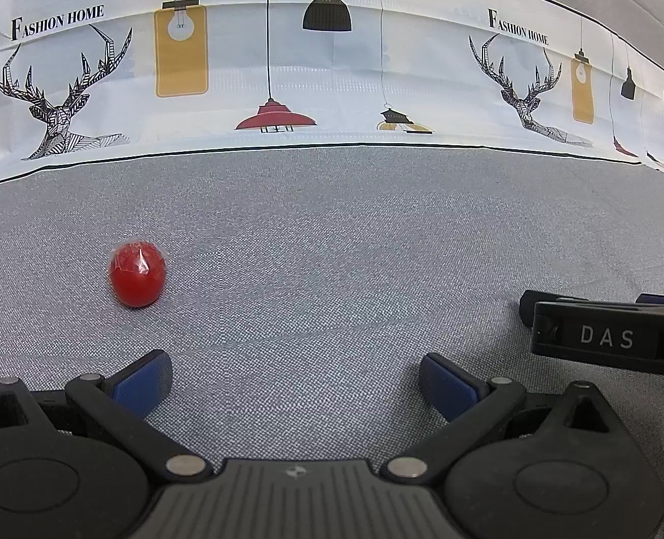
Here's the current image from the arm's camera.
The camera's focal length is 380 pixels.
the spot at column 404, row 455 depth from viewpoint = 7 cm.
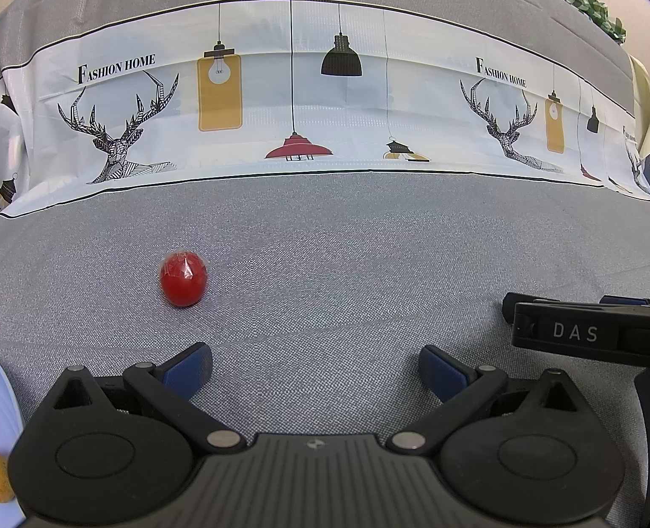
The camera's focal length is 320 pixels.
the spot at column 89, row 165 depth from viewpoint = 34 cm.
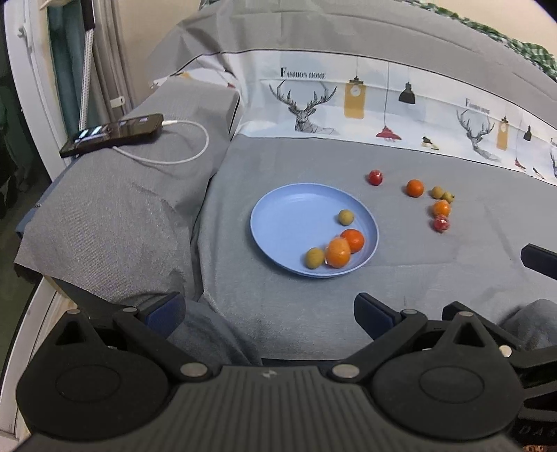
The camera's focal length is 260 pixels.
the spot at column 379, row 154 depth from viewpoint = 60 cm.
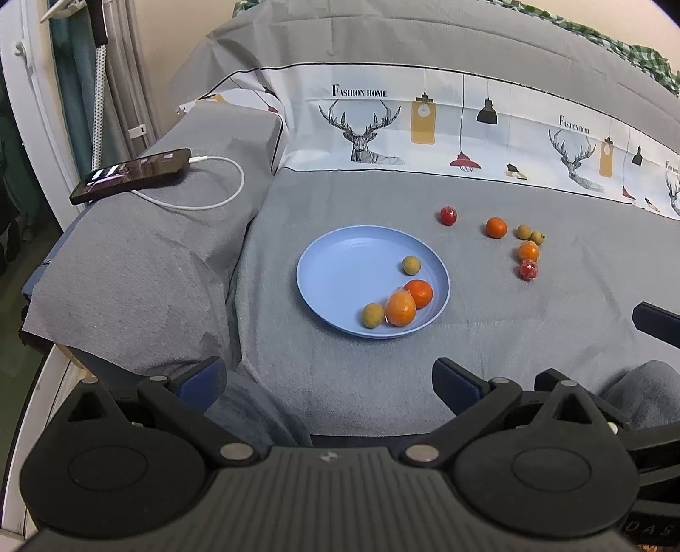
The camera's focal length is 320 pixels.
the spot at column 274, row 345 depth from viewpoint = 35 cm.
